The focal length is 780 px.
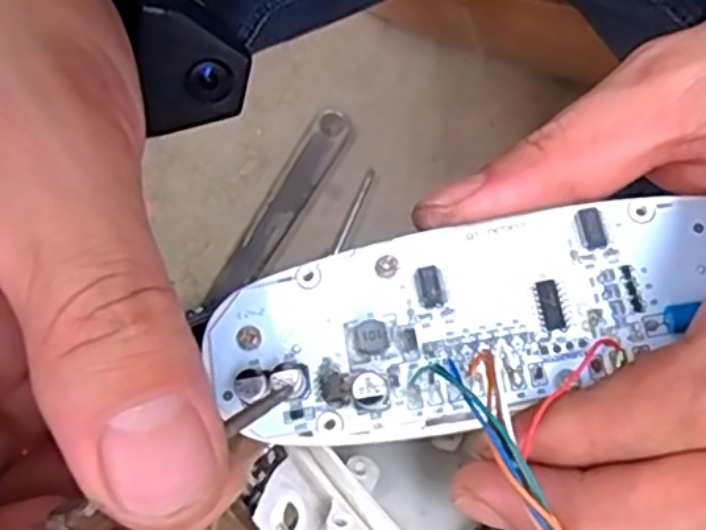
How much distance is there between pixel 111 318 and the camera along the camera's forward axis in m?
0.110

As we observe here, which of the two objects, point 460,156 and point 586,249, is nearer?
point 586,249

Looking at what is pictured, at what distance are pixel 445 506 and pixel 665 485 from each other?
0.048 meters

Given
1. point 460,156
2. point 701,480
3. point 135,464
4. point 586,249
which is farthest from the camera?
point 460,156

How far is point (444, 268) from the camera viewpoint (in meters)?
0.159

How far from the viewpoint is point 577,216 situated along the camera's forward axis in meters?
0.159

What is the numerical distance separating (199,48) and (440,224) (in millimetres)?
74

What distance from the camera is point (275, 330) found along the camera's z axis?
159mm

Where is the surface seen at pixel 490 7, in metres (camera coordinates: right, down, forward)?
(0.101, -0.190, 0.571)

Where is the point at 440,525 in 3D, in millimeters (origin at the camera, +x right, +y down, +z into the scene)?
(18, 53, 159)

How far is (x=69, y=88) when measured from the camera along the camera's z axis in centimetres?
11.4

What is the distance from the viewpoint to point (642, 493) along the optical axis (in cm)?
13.0

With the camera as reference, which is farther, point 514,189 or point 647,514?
point 514,189

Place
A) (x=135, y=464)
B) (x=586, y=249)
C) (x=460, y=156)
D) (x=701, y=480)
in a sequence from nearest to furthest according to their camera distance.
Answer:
(x=135, y=464), (x=701, y=480), (x=586, y=249), (x=460, y=156)

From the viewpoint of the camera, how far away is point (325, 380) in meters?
0.154

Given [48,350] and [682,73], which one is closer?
[48,350]

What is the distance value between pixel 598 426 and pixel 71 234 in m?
0.091

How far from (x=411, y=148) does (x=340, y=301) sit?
0.565 metres

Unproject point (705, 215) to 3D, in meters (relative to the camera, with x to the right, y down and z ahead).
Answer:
(0.072, -0.010, 0.157)

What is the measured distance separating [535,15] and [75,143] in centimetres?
51.0

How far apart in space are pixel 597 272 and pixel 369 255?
0.046 metres

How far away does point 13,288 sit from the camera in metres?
0.113

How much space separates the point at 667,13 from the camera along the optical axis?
0.379 metres
